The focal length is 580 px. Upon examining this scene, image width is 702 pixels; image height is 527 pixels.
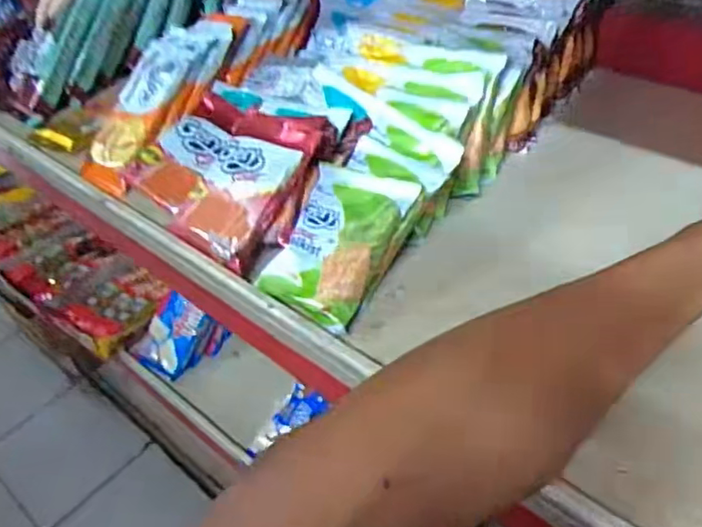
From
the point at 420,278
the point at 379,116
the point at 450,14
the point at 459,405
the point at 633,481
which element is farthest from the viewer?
the point at 450,14

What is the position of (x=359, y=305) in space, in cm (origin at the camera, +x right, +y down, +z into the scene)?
(0.6, 2.5, 34.6)

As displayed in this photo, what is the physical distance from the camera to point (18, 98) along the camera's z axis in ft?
1.903

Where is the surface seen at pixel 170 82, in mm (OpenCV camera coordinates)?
(-142, -143, 475)

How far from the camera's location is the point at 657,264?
0.267 meters

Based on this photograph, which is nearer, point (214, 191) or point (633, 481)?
point (633, 481)

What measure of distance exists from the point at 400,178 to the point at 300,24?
246 mm

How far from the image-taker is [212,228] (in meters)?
0.384

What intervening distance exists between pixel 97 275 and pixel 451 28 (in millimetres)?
768

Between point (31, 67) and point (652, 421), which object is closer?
point (652, 421)

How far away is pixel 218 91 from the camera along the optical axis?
0.481 metres

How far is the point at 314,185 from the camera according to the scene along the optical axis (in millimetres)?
389

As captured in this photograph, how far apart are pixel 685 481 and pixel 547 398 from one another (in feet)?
0.256

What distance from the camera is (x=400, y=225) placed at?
1.160 ft

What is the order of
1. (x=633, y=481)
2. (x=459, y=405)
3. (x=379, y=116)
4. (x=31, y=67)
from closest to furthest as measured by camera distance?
(x=459, y=405) → (x=633, y=481) → (x=379, y=116) → (x=31, y=67)

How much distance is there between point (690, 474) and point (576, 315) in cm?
8.9

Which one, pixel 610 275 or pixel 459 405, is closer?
pixel 459 405

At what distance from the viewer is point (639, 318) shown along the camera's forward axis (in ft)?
0.859

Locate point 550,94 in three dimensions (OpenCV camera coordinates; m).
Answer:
(0.165, -0.140, 0.468)

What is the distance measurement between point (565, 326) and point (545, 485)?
0.228 feet

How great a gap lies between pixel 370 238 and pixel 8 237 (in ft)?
3.183

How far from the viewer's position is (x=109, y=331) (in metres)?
0.910

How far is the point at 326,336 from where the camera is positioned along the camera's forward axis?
0.332 m
